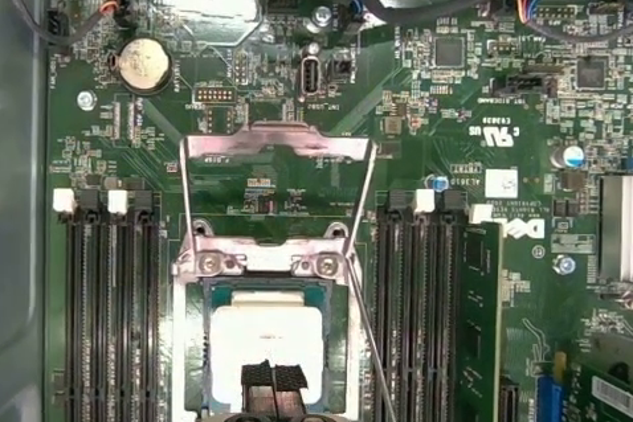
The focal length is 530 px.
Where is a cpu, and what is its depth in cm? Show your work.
Location: (268, 344)
Edge pixels: (209, 350), (323, 350)
Apparent size = 323 - 209 = 114 px
Physical size ≈ 4.5 cm
Distance from the camera = focal length × physical size / apparent size = 530 × 4.5 / 114 = 20.9 cm
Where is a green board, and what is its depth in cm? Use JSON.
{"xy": [151, 140], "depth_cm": 21.6}
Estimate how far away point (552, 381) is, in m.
0.208
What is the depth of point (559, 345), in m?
0.216
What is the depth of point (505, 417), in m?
0.207
